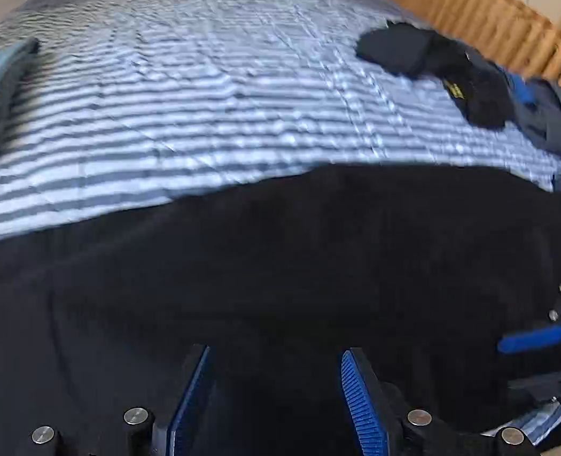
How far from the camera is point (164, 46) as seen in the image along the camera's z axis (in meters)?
0.402

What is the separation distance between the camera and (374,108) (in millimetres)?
388

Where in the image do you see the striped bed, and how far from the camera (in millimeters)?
(196, 77), 359 millimeters

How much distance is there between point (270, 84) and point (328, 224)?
21.4cm

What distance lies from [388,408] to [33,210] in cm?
28.1

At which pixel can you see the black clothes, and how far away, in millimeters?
[436,60], 464 millimeters

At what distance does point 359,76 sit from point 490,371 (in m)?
0.407

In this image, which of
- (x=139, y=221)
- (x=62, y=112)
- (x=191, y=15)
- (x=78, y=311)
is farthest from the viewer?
(x=191, y=15)

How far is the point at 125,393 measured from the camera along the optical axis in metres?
0.157

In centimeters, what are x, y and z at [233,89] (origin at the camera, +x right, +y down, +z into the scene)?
(-5.3, -15.9, 35.3)

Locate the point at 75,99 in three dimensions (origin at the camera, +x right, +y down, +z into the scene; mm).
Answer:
(-232, -154, 307)

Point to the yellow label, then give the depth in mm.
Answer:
(455, 90), 480 mm

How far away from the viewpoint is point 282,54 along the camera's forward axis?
43.2 centimetres

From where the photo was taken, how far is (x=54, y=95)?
1.003 feet

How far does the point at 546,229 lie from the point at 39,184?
560 mm

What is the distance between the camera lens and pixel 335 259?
0.772ft

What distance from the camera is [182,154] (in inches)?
10.98

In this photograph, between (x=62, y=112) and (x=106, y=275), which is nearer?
(x=106, y=275)

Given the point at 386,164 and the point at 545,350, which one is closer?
the point at 545,350

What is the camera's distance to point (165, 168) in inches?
10.52
